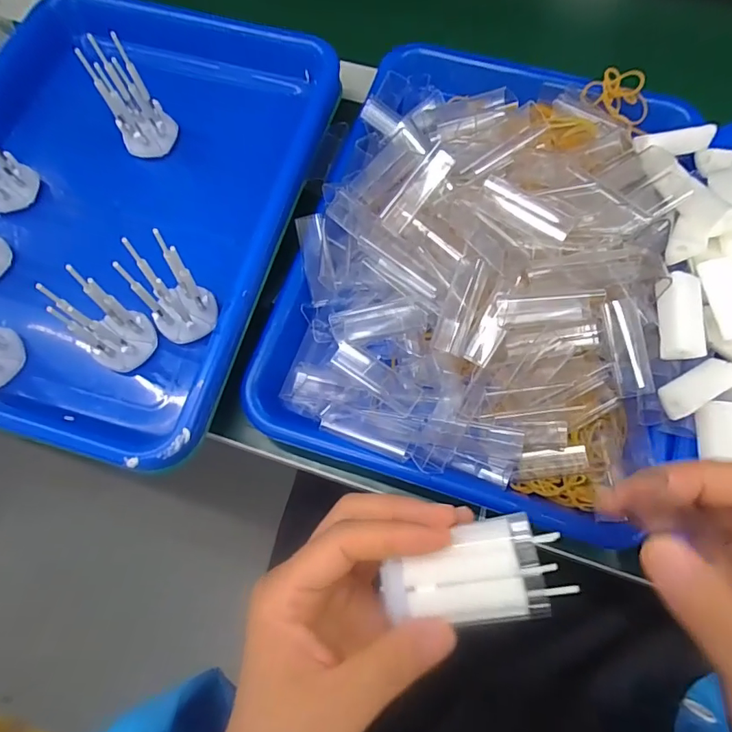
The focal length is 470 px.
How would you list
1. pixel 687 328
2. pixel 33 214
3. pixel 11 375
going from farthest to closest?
pixel 33 214, pixel 11 375, pixel 687 328

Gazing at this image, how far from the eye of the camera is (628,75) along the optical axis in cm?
34.5

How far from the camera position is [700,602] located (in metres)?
0.16

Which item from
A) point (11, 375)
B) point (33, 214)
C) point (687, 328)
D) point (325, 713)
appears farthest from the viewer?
point (33, 214)

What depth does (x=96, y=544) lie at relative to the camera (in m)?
1.05

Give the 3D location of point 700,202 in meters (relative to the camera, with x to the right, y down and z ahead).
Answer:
(0.192, -0.094, 0.272)

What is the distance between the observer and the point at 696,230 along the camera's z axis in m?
0.26

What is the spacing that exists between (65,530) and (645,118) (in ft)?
3.99

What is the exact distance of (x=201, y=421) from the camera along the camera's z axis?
0.28m

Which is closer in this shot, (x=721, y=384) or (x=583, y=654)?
(x=721, y=384)

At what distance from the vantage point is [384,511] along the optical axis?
0.21 metres

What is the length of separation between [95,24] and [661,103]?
1.448ft

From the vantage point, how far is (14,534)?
99.5 cm

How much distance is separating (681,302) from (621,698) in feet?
0.92

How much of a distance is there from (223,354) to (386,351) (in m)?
0.10

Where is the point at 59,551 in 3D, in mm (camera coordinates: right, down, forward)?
(-661, 400, 1023)

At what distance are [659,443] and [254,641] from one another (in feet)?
0.78

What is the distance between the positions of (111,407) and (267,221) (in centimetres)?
15.3

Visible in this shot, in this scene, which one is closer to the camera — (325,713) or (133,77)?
(325,713)

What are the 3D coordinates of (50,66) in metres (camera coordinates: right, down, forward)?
(-0.246, -0.233, 0.369)

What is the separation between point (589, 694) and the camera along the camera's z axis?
1.097ft

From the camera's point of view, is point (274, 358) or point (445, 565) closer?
point (445, 565)

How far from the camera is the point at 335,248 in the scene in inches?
12.17
